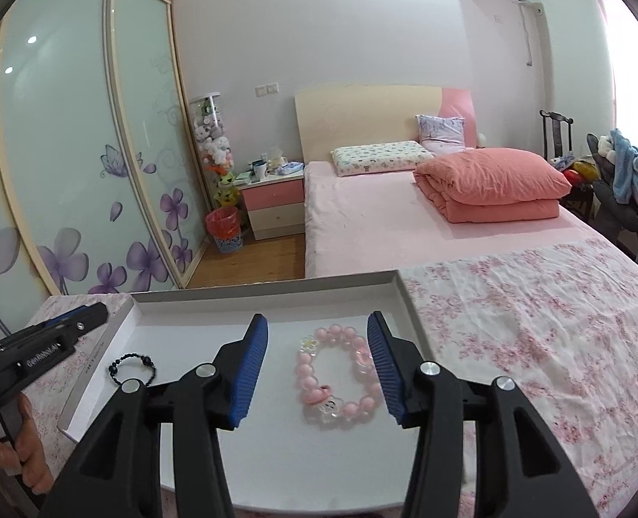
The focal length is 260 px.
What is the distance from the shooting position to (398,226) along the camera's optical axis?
40.09 inches

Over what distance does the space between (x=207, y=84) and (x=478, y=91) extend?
91.49 inches

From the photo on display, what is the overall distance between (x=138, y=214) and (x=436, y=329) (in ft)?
5.03

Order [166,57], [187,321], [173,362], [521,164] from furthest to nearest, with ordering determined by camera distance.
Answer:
1. [166,57]
2. [521,164]
3. [187,321]
4. [173,362]

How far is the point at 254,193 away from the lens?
1804 millimetres

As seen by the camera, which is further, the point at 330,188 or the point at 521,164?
the point at 330,188

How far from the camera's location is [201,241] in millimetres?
1968

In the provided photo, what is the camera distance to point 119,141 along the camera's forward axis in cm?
101.1

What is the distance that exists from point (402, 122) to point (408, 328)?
202.2 centimetres

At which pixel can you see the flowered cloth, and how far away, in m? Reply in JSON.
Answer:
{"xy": [533, 317], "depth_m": 0.203}

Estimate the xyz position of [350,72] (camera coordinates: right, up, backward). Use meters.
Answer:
(0.247, 1.431, -1.651)

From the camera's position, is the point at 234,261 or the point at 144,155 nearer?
the point at 144,155

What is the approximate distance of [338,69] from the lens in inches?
64.32

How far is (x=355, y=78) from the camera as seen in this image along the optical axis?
167.9cm

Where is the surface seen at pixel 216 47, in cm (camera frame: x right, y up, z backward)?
(-81.4, 165.9, -146.0)

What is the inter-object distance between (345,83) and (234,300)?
2016mm

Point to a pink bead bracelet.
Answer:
[334, 379]

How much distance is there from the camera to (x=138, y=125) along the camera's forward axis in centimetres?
114.3

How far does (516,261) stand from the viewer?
0.28 m
